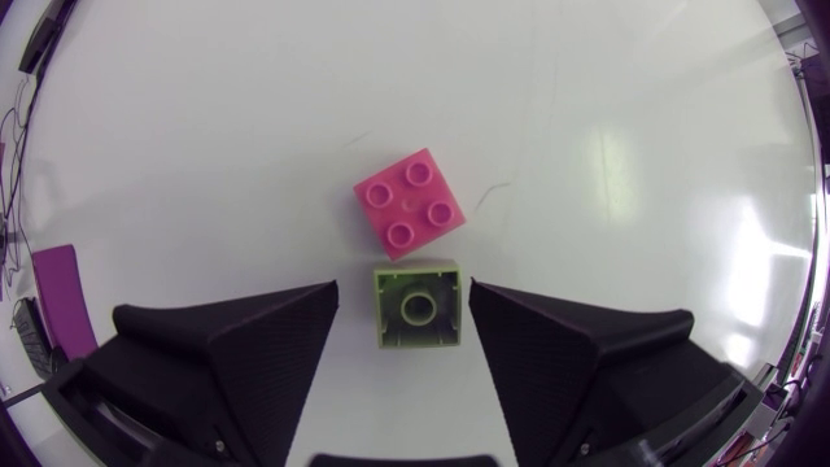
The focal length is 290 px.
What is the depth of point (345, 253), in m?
0.127
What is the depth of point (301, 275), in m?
0.127
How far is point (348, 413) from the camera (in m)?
0.128
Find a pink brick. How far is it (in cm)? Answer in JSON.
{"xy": [405, 195], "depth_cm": 10.7}
